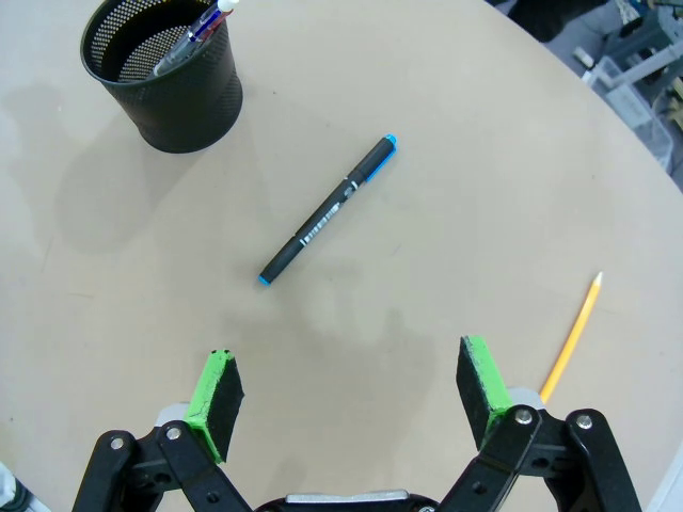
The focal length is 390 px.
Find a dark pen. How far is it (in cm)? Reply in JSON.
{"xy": [328, 211], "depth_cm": 24.5}
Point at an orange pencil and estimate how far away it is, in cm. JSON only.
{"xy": [571, 336], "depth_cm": 26.7}
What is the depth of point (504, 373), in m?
0.261
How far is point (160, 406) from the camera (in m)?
0.226
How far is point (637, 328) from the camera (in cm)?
28.4
